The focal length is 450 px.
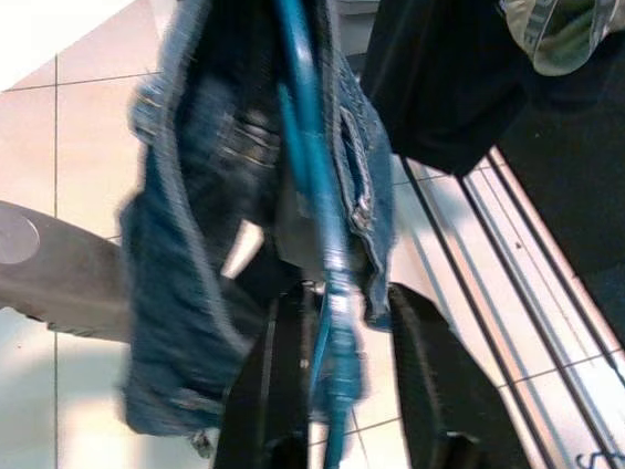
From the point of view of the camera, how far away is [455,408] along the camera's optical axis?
0.069m

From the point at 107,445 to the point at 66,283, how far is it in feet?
2.021

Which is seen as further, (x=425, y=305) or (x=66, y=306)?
(x=66, y=306)

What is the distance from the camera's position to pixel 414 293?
10.4 cm

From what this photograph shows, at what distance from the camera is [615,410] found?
93.7 centimetres

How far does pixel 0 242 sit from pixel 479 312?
93.4 centimetres

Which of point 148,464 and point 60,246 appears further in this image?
point 148,464

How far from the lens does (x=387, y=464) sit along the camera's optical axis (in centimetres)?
85.7

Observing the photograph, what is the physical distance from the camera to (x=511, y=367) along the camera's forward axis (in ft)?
3.154

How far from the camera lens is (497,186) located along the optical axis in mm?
1198

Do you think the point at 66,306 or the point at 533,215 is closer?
the point at 66,306

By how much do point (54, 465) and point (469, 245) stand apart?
3.228 feet

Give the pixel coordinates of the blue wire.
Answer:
(302,111)

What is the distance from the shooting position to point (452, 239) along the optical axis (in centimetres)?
110.4

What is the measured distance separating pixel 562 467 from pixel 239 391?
104.5 centimetres

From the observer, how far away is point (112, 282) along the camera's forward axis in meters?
0.399

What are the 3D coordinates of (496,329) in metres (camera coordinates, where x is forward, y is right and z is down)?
(0.999, 0.410, 0.212)

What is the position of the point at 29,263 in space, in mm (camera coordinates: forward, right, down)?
(334, -211, 22)
